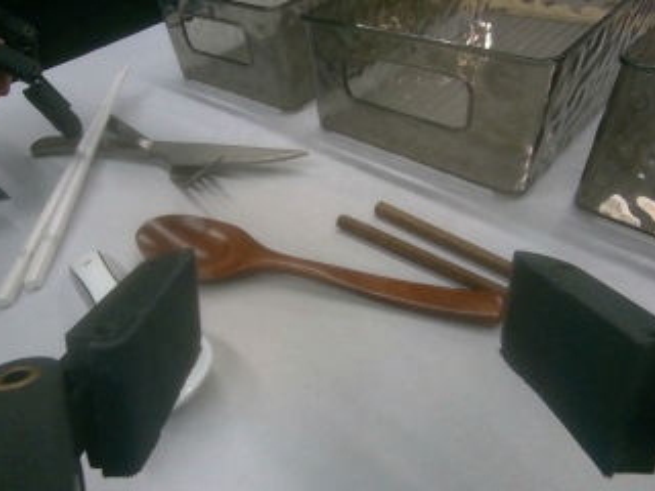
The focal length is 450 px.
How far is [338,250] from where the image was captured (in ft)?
0.76

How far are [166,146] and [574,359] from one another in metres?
0.29

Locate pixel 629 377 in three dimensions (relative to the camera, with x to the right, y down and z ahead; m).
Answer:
(0.045, 0.020, 0.068)

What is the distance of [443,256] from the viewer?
222mm

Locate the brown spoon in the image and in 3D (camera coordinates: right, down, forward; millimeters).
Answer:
(287,264), at (-19, 9, 213)

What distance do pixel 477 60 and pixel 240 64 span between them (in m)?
0.20

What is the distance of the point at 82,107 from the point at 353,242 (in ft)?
1.01

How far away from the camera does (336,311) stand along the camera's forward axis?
20.5cm

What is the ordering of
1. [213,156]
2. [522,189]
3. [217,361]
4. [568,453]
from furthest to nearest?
[213,156] → [522,189] → [217,361] → [568,453]

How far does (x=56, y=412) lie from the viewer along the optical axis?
2.03 inches

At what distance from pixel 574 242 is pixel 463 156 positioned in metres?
0.07

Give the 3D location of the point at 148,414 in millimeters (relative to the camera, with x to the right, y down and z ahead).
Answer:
(-29, 27, 70)

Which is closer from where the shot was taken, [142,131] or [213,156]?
[213,156]

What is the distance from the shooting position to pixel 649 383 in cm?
6.7

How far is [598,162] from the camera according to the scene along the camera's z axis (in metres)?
0.21

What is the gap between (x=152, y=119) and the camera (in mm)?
360

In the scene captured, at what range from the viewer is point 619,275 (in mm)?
203

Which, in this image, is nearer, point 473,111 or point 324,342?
point 324,342
